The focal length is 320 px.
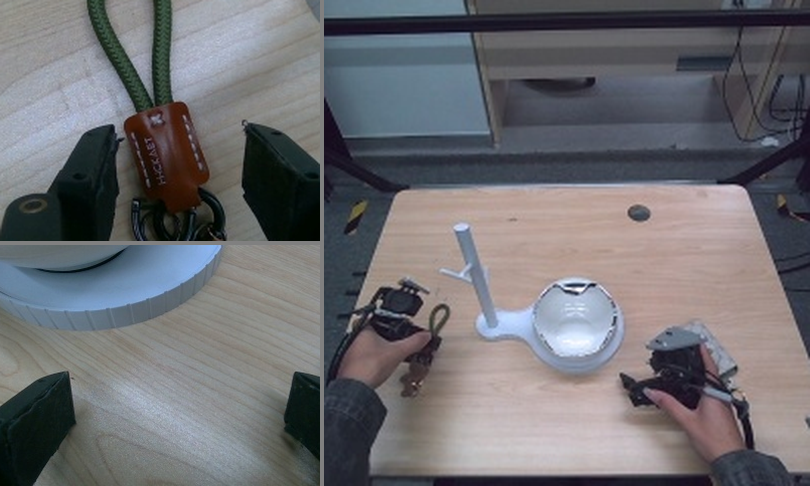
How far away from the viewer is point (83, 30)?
0.130 metres

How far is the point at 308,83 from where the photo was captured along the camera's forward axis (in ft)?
0.439

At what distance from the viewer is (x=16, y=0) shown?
129 mm

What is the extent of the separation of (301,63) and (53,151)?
0.107 m

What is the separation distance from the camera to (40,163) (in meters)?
0.126

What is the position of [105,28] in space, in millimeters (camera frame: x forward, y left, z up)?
(125, 21, 35)

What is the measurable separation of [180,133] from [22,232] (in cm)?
7.1

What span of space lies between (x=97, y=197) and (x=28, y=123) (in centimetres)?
6.8

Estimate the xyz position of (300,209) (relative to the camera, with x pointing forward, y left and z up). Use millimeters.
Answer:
(72, -31, -20)

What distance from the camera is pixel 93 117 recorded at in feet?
0.420

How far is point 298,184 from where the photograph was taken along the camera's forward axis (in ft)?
0.232

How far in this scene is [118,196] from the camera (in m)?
0.127

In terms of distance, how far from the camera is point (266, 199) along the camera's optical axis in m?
0.086

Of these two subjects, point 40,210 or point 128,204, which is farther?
point 128,204

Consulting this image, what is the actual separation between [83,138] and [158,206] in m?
0.049

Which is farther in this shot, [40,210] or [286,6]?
[286,6]

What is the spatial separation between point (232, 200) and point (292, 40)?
0.229 feet

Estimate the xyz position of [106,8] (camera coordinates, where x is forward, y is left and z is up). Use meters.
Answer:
(0.131, 0.022, 0.046)

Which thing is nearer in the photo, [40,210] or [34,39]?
[40,210]

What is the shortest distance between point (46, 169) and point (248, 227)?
3.32 inches

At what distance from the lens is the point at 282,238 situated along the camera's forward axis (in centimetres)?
7.7
